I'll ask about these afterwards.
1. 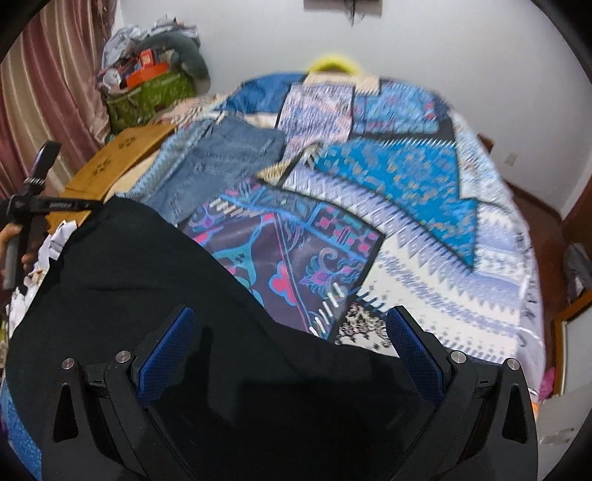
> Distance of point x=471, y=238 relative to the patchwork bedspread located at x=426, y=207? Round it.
10 centimetres.
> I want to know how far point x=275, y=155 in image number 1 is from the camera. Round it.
40 centimetres.
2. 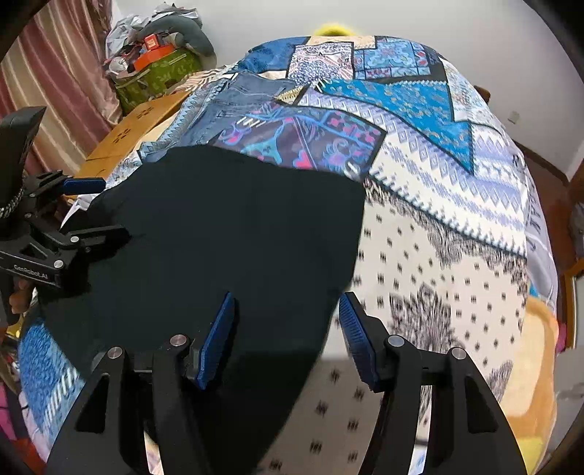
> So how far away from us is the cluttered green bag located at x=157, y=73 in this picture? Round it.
95 centimetres.
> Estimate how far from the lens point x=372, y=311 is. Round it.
13 centimetres.
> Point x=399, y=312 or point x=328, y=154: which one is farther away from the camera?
Point x=328, y=154.
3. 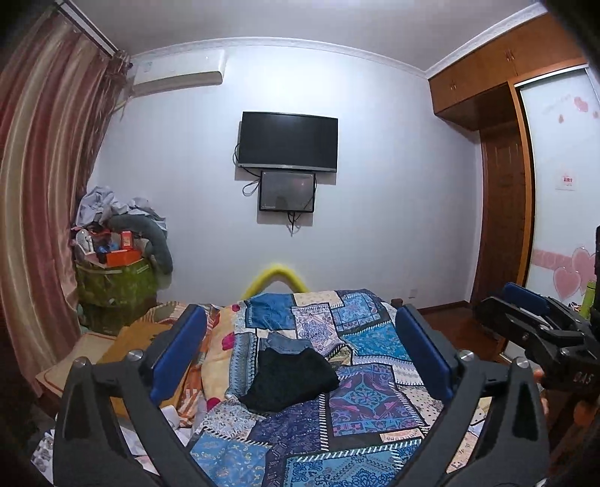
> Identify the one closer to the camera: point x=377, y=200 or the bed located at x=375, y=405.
The bed located at x=375, y=405.
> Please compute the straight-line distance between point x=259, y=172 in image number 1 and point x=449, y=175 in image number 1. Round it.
32 centimetres.
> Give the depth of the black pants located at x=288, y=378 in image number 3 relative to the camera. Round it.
54 centimetres.
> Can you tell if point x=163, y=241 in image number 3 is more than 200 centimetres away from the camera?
No.
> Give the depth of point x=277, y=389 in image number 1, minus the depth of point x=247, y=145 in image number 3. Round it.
-142 centimetres.
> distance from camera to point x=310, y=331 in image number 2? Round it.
12 centimetres.
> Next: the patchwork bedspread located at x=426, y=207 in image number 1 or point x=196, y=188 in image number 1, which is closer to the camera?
The patchwork bedspread located at x=426, y=207 in image number 1.
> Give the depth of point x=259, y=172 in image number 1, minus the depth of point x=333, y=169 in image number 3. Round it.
-140 centimetres.
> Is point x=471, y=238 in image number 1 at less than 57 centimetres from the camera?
Yes.
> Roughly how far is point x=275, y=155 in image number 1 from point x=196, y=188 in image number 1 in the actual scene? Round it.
16 centimetres.
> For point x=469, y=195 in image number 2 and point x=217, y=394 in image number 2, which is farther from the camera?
Point x=469, y=195 in image number 2.
